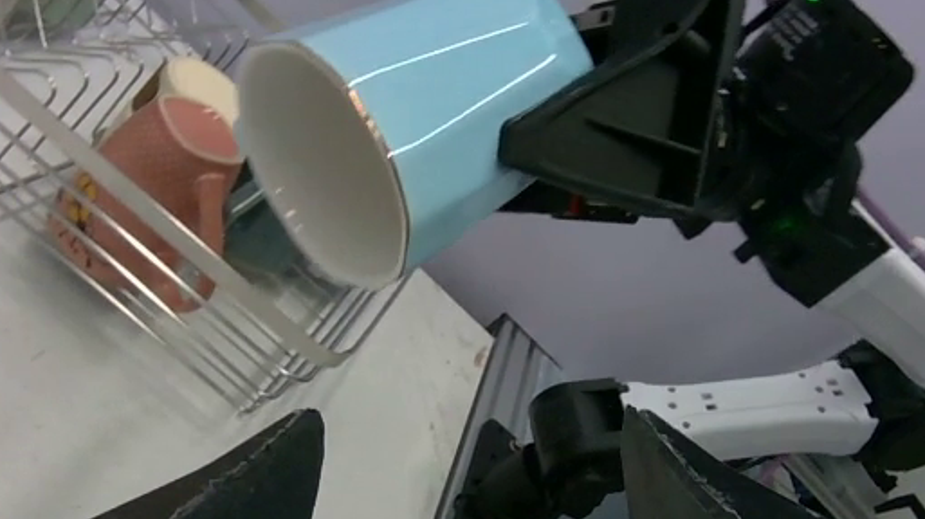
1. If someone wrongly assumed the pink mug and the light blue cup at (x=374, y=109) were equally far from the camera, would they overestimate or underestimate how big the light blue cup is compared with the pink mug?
Overestimate.
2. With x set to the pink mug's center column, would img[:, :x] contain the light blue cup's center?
No.
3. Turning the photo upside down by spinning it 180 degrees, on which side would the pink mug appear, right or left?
Right.
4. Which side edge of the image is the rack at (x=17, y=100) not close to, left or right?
Right.
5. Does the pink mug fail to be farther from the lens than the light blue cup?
No.
